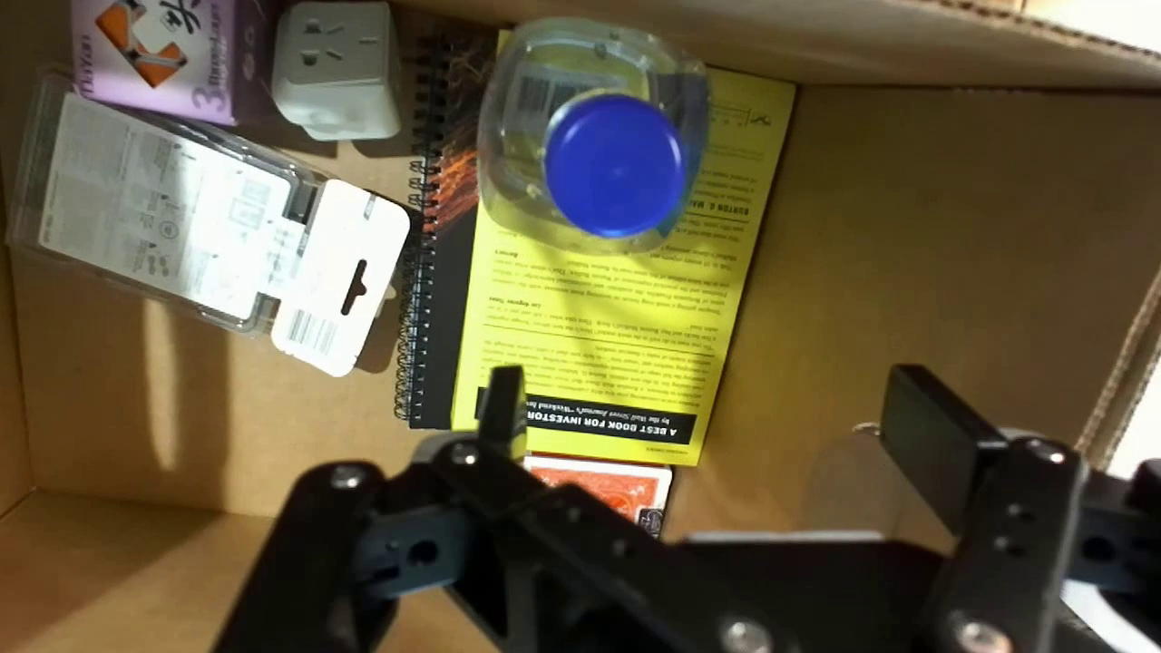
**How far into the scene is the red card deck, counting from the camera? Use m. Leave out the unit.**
0.408

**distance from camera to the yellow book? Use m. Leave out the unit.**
0.349

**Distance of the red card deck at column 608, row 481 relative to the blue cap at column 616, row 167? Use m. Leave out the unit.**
0.299

